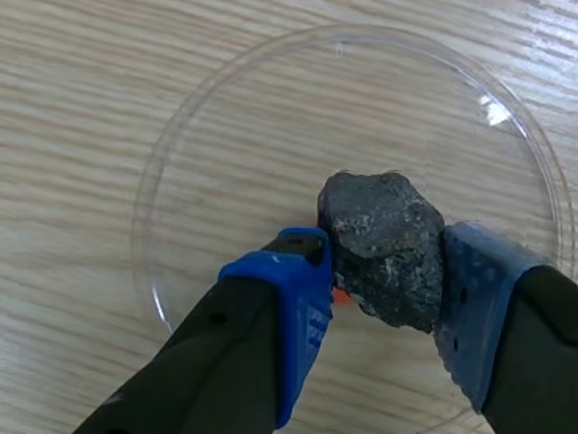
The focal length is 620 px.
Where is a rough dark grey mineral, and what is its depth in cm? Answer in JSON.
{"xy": [385, 231], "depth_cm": 13.8}
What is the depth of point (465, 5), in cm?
13.9
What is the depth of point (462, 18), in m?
0.139
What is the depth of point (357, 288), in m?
0.143
